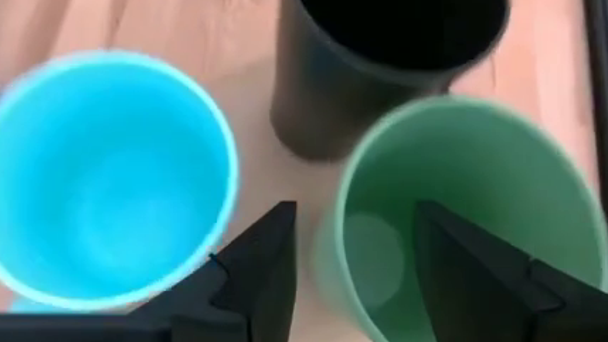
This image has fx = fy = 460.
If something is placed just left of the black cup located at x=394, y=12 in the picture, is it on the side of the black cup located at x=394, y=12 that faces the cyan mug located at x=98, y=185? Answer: Yes
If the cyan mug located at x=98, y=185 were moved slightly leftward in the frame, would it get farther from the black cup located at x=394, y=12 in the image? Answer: Yes
